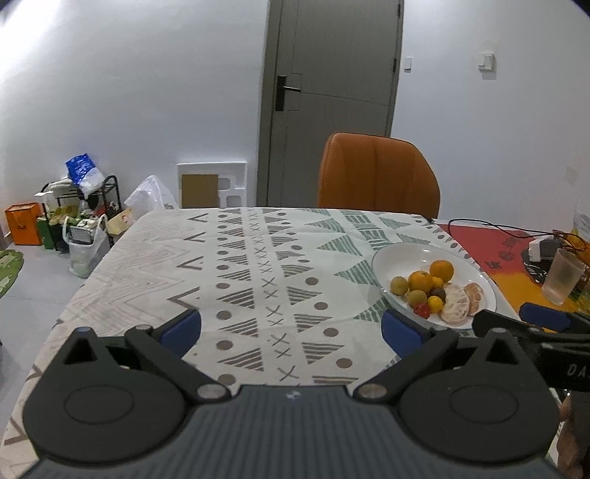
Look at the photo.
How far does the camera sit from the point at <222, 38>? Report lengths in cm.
127.4

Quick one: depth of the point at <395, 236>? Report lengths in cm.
54.1

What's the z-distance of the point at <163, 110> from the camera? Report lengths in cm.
144.3

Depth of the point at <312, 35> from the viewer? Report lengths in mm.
1334

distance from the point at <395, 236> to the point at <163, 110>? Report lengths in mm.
1606

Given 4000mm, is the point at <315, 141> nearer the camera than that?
yes

